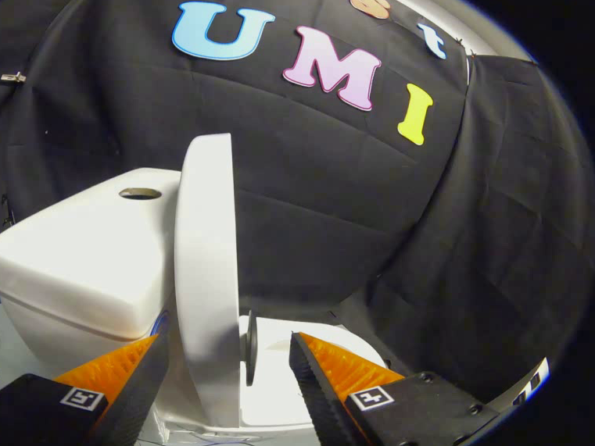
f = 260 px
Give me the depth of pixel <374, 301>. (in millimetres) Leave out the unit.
1257
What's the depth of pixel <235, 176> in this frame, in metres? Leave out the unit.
0.794
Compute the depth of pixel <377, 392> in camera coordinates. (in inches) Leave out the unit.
2.9
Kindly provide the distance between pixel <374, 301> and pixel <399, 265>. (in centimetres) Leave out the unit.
25.5
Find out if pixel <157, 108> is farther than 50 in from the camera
No.
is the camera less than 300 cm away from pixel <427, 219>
Yes.
